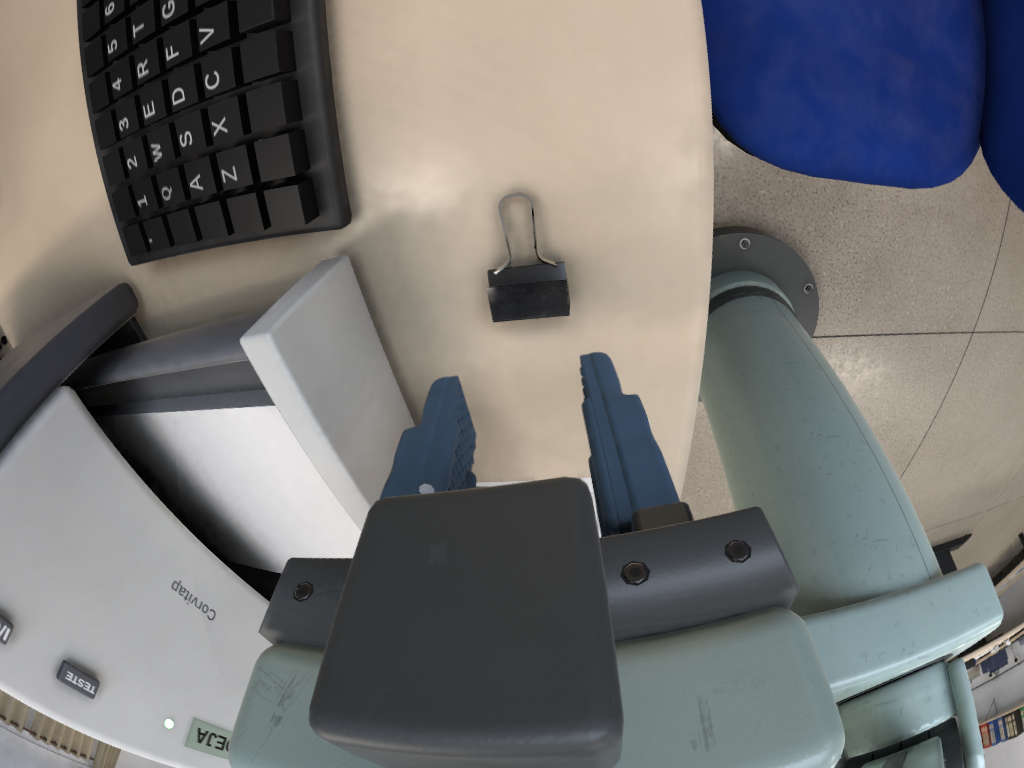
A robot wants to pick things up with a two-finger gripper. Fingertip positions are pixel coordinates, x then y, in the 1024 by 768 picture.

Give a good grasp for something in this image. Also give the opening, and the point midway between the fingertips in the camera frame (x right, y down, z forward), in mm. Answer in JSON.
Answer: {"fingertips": [[443, 278], [615, 273]], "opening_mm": 73, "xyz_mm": [7, -46, 177]}

